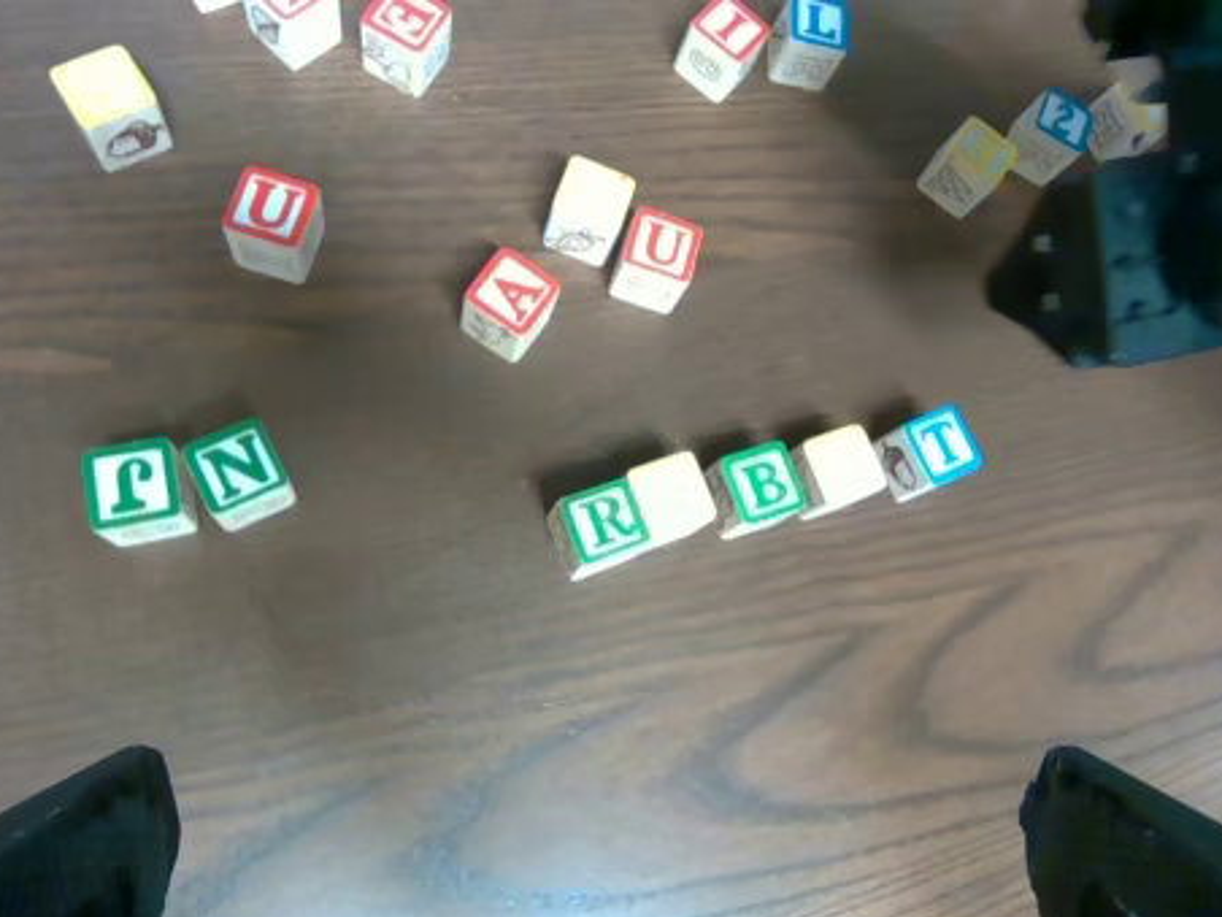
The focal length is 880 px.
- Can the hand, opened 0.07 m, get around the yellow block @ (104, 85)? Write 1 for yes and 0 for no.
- 1
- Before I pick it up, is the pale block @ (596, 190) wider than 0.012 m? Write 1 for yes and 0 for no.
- 1
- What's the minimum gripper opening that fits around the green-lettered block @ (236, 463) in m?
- 0.030 m or so.
